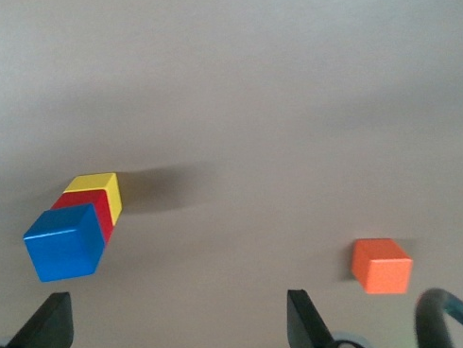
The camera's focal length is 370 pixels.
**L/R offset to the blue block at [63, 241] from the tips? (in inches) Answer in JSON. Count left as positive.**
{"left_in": 4.1}

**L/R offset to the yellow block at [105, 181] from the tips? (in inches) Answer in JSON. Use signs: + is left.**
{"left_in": 3.9}

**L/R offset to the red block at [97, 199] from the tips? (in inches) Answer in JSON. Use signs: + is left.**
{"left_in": 3.7}

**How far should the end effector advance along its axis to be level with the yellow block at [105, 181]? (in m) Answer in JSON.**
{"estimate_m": 0.254}

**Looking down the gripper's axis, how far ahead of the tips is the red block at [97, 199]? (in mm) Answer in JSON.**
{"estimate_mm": 208}

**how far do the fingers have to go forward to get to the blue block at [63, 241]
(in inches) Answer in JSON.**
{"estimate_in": 5.5}

